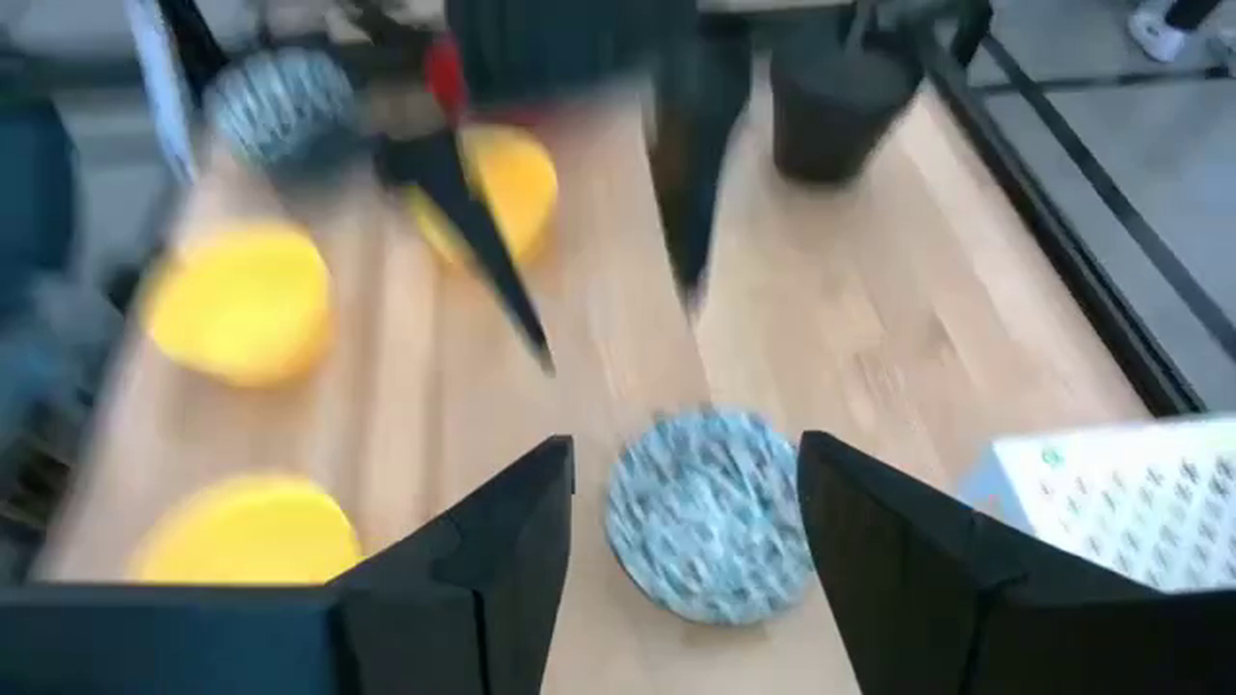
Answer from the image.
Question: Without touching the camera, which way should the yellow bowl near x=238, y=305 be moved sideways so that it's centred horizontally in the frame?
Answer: Right

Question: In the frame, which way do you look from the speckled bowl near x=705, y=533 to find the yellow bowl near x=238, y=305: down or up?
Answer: Up

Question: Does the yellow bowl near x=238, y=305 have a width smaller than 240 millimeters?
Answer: Yep

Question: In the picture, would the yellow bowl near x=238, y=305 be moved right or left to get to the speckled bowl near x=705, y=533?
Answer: Right

